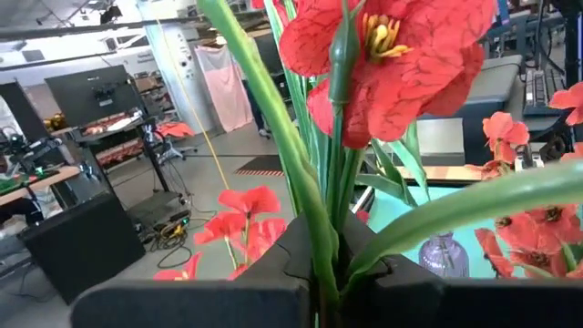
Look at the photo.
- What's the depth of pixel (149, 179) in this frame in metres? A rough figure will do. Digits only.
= 3.9
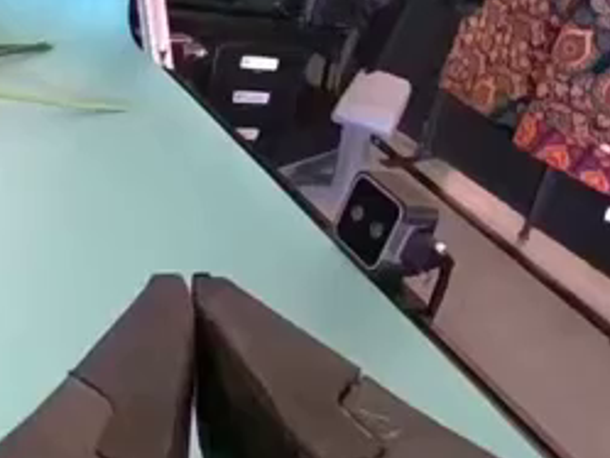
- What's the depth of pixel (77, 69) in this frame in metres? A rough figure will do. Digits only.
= 0.6
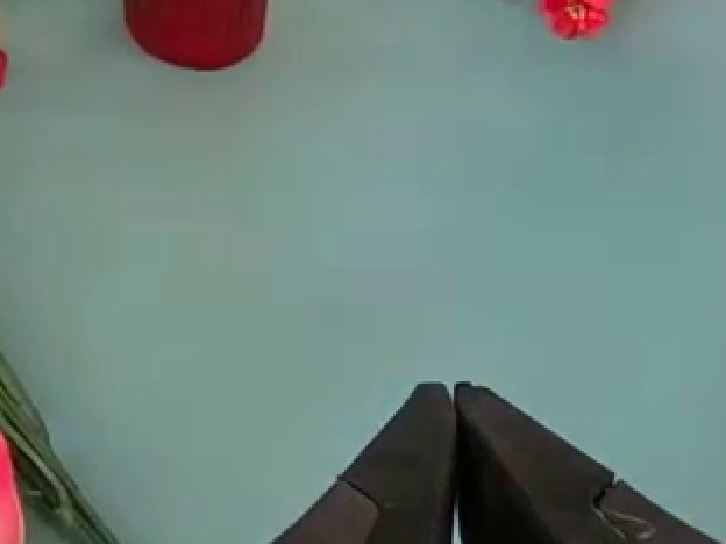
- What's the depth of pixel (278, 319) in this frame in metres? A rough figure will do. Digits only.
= 0.3
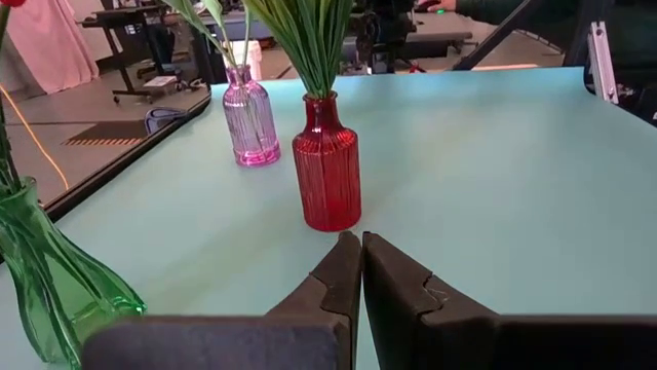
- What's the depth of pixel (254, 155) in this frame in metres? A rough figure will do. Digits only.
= 0.4
